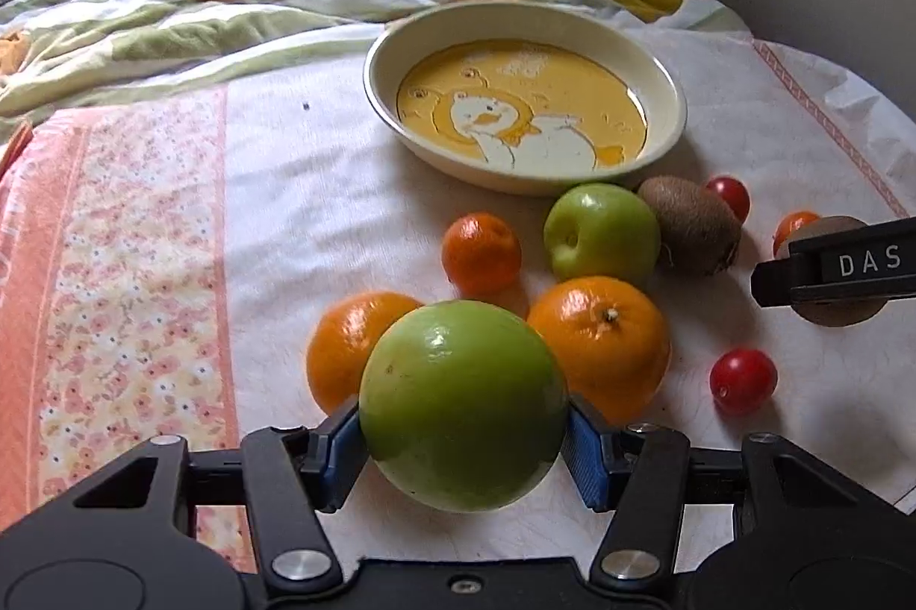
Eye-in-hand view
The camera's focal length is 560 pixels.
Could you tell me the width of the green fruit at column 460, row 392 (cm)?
4.7
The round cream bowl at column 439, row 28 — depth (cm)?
37.2
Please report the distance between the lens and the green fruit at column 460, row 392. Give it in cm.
11.2
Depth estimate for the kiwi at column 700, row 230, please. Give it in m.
0.250
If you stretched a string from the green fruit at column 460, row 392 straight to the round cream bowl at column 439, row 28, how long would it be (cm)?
33.0
